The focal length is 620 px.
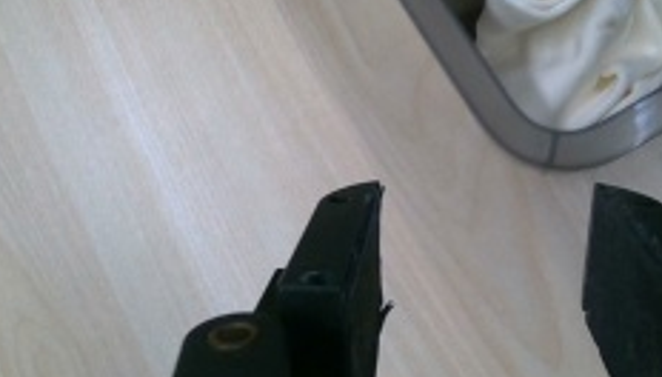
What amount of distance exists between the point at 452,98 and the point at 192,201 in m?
0.10

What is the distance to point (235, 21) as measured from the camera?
245 mm

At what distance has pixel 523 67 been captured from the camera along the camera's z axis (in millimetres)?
186

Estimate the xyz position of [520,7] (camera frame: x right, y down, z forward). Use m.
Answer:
(0.055, -0.052, 0.173)

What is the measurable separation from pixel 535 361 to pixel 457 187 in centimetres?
6.8

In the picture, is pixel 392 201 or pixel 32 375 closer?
pixel 392 201

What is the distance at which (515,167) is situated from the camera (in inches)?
8.60

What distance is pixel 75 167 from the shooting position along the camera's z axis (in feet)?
0.83

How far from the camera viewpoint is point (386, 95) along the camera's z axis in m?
0.23

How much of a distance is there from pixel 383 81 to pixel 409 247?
62 mm

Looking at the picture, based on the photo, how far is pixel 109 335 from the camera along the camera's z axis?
244mm

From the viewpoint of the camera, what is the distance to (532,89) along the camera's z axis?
0.593 ft

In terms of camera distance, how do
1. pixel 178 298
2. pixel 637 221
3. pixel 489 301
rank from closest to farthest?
pixel 637 221
pixel 489 301
pixel 178 298

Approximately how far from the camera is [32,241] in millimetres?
253

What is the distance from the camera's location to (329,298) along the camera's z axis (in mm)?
72

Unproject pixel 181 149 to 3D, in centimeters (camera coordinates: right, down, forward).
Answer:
(-5.5, -1.5, 24.5)

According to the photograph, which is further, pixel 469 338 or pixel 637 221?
pixel 469 338

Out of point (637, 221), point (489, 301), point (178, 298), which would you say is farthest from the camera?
point (178, 298)

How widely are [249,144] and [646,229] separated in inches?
7.04

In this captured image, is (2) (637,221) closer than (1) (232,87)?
Yes

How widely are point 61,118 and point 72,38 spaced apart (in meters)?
0.03

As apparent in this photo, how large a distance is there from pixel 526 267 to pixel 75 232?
0.554ft

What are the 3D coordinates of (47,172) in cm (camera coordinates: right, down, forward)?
(-10.6, -0.6, 25.5)
